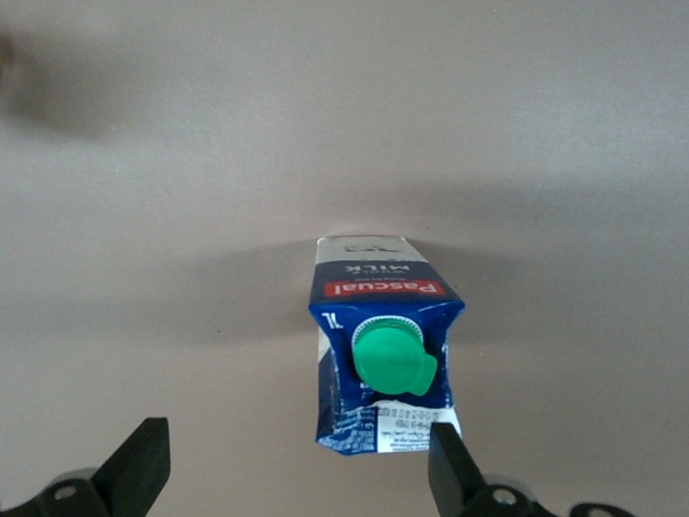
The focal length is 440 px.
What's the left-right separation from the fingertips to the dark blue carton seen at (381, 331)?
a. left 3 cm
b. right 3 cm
b. right 3 cm

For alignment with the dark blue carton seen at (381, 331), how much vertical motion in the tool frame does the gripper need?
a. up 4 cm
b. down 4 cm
a. up 4 cm

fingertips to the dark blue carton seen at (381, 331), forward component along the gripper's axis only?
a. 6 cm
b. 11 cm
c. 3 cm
c. 3 cm

